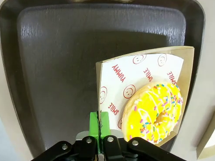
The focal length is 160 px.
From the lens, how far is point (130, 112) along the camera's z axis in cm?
16.1

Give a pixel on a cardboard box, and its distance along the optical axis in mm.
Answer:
[144,68], 162 mm

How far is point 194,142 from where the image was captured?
322 millimetres

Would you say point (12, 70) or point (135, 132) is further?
point (12, 70)

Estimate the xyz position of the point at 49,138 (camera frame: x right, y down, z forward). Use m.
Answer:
(-0.116, 0.119, 0.289)

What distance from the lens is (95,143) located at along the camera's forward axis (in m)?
0.100

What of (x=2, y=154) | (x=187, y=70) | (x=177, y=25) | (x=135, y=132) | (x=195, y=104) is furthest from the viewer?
(x=2, y=154)

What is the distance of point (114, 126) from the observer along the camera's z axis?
17.3cm

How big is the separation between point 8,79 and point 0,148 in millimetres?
1696

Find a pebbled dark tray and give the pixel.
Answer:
(57, 53)

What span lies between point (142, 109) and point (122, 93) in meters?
0.028

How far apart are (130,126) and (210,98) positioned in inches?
8.37

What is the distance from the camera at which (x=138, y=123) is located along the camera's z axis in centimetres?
16.3

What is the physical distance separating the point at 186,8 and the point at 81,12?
0.148 m

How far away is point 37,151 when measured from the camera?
0.962 feet

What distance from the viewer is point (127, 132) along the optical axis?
16.4cm

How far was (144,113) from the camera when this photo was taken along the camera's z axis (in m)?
0.164

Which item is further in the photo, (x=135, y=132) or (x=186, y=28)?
(x=186, y=28)

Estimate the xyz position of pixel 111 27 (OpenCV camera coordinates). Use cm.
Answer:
(0.5, -7.3, 20.7)
